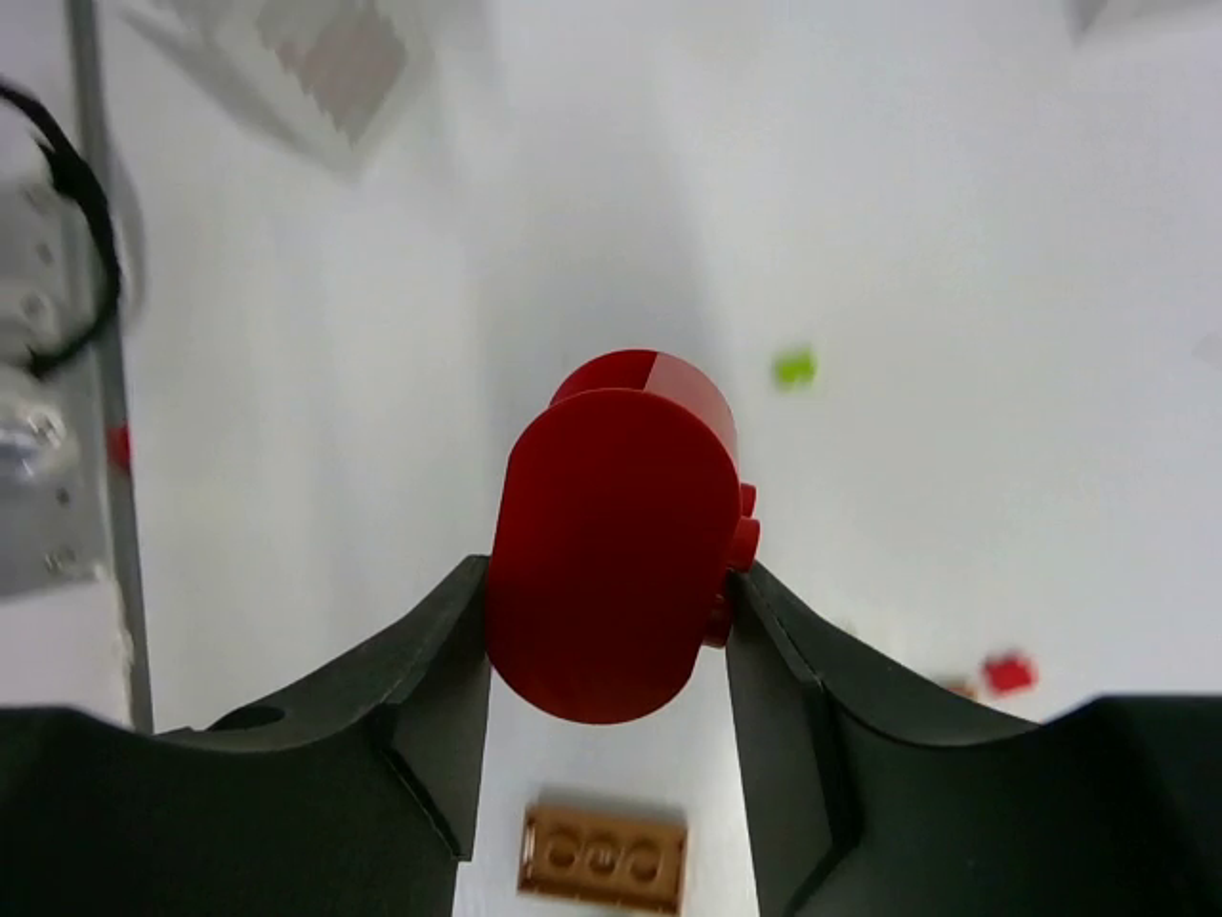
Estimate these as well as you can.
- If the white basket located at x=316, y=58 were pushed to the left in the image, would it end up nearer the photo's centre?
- no
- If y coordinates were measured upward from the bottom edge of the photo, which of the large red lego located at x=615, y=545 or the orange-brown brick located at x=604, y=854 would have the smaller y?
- the orange-brown brick
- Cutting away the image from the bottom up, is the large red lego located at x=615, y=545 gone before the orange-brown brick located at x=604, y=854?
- no
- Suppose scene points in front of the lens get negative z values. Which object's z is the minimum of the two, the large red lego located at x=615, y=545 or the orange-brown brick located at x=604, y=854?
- the orange-brown brick
